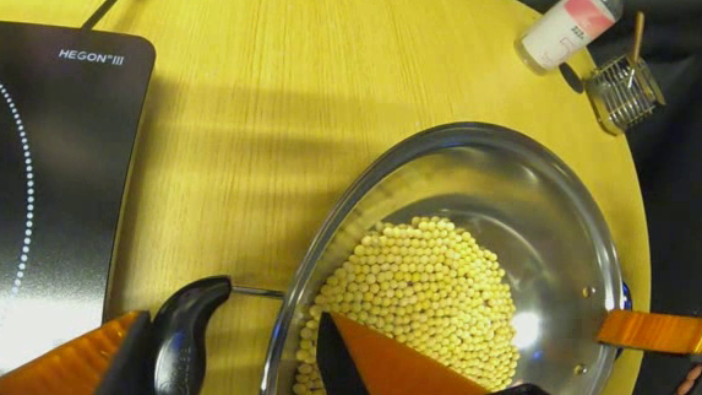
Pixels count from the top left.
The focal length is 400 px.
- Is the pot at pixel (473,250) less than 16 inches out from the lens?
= Yes.
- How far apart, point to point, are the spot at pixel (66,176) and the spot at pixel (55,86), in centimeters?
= 5.1
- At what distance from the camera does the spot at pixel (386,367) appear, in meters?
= 0.114
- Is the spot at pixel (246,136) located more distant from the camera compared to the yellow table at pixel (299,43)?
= No.
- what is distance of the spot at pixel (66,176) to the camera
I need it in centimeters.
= 12.7
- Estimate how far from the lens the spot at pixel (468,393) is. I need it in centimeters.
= 9.8
